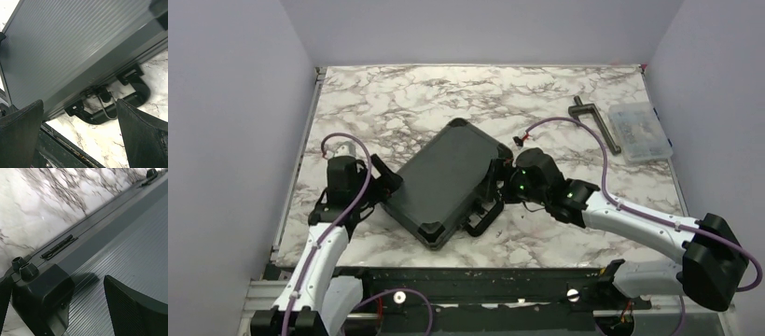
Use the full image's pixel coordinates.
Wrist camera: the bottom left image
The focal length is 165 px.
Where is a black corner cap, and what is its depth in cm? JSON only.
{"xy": [41, 302], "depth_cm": 12.2}
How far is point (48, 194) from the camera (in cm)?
22.3
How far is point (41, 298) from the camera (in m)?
0.122
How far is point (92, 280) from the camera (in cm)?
15.2
